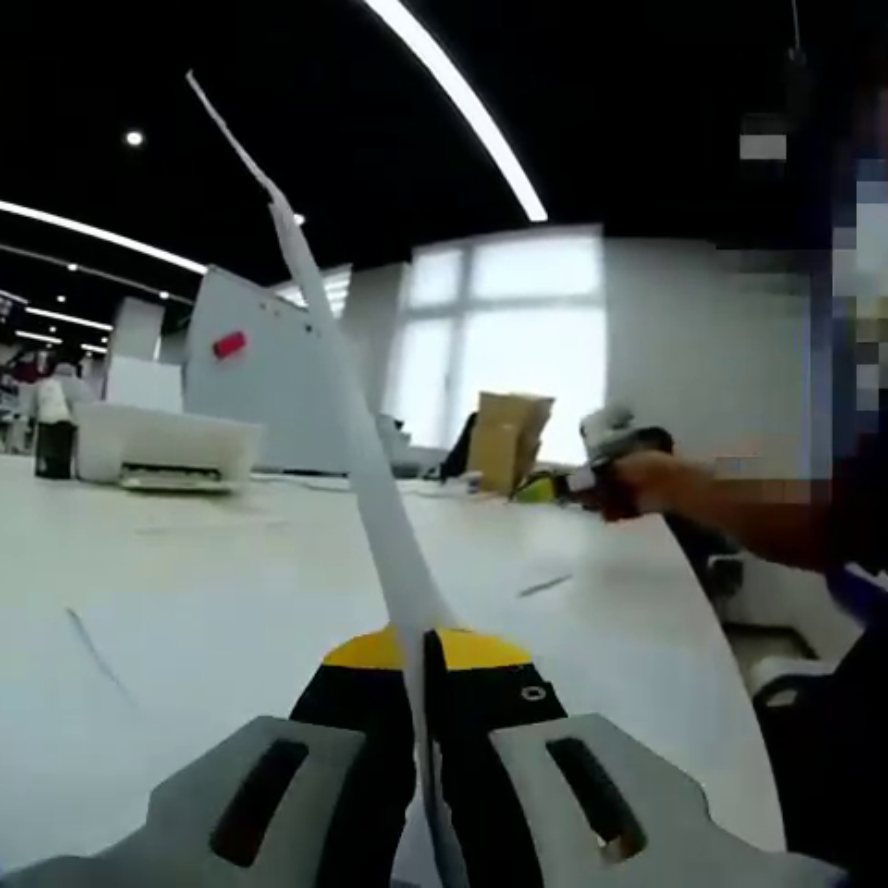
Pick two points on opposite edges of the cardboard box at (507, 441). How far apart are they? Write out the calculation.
Actual span: about 31.6 cm
Endpoints: (471, 434), (537, 448)
Span in the image = sqrt((537 - 471)^2 + (448 - 434)^2) = 67 px
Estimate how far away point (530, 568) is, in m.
0.48
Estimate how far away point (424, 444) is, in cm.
294.1
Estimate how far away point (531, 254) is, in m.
2.62
